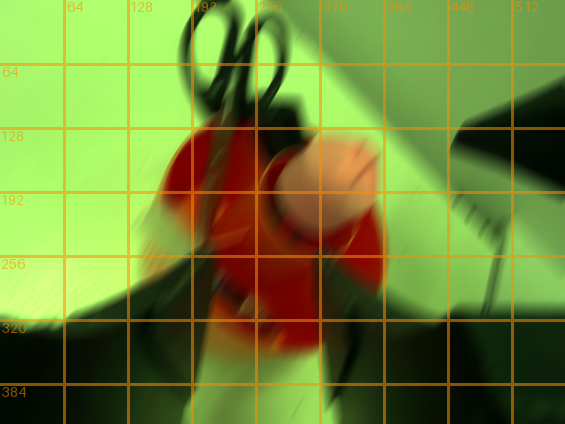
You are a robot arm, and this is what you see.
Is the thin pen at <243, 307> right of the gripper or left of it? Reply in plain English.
To bring the tool in line with the thin pen at <243, 307>, nudge it left.
